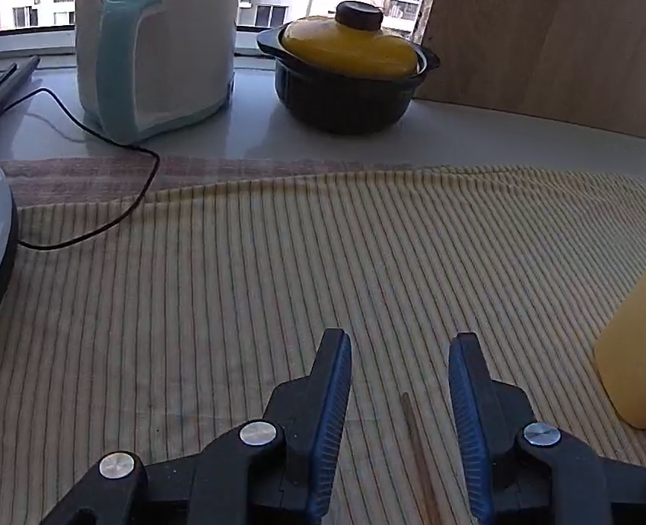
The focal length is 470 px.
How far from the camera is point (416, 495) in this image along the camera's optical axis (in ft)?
0.77

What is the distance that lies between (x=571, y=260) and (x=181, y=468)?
40.4cm

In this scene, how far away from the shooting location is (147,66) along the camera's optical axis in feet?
1.14

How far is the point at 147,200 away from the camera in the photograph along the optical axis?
13.87 inches

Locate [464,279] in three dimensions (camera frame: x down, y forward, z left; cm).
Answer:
(1.4, 35.5, -11.0)

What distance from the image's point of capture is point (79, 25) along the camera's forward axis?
0.34m

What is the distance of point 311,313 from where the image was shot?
312 mm

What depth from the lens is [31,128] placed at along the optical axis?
0.40 metres

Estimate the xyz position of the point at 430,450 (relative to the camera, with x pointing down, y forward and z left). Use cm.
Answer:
(11.2, 25.5, -5.9)

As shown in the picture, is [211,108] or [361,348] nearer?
[361,348]

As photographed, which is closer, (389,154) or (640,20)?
(389,154)

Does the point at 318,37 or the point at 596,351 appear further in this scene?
the point at 318,37

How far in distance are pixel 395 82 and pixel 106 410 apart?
1.215ft

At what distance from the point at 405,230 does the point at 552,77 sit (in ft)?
1.27

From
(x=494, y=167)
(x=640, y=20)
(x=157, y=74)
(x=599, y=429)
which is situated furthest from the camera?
(x=640, y=20)

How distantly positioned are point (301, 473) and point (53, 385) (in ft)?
0.76

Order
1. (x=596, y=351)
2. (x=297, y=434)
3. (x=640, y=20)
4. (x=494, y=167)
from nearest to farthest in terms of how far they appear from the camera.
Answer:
(x=297, y=434)
(x=596, y=351)
(x=494, y=167)
(x=640, y=20)

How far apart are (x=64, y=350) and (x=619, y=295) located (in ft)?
1.46

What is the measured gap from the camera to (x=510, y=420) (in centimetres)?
8.2

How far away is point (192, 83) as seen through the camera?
0.40 metres

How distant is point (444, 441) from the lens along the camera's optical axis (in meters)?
0.26

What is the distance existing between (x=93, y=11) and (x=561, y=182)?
509mm

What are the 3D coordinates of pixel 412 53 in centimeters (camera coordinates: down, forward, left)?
(-21.9, 45.2, -8.9)
